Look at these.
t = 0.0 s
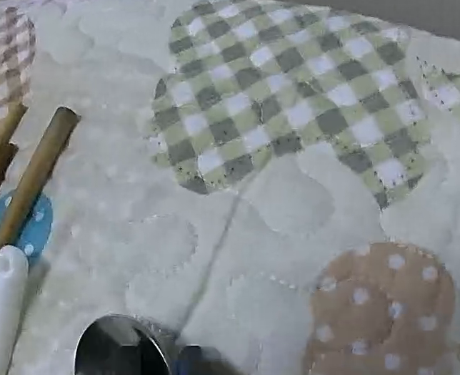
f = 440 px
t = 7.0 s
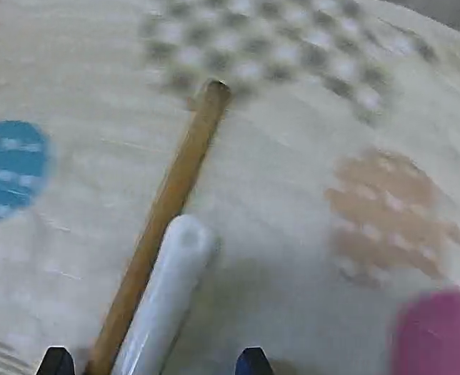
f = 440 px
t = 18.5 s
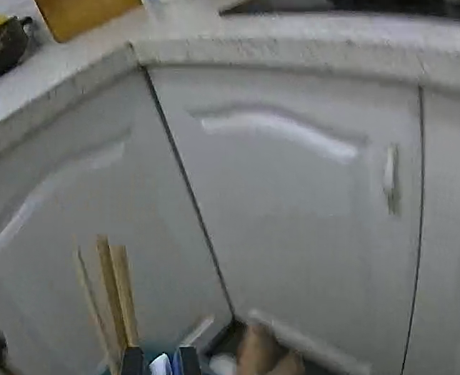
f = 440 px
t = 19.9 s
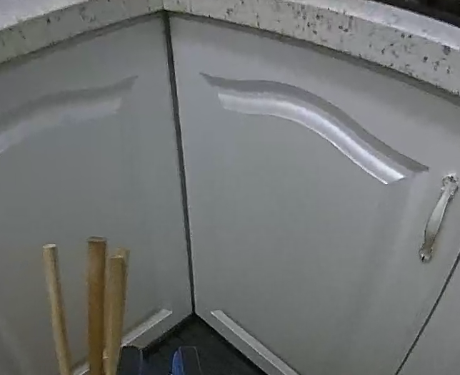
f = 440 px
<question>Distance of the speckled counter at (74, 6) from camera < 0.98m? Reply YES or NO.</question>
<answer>YES</answer>
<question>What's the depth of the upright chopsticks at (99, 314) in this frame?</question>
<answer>roughly 0.179m</answer>
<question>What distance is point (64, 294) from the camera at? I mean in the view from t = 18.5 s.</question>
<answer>roughly 0.684m</answer>
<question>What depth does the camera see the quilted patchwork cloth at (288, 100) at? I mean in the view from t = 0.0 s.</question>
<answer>roughly 0.152m</answer>
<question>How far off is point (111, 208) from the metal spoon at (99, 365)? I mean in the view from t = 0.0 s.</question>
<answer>roughly 0.059m</answer>
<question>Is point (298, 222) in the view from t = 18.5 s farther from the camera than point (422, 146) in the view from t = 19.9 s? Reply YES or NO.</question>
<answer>YES</answer>
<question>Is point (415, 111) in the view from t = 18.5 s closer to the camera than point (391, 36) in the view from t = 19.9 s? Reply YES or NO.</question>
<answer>NO</answer>
